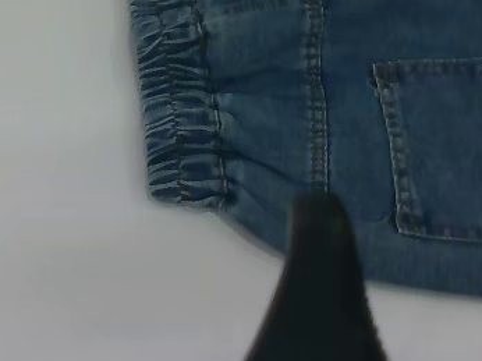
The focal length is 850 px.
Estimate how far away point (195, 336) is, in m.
0.436
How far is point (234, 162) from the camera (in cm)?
48.2
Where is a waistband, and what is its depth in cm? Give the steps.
Position in the image: (172, 56)
Edges: (135, 48), (205, 40)
Size in pixels = √((205 - 135)² + (48 - 40)²) = 70 px
True size ≈ 4.3 cm
Distance from the camera = focal length · true size / size in pixels = 850 · 4.3 / 70 = 52.2 cm
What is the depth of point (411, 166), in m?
0.484
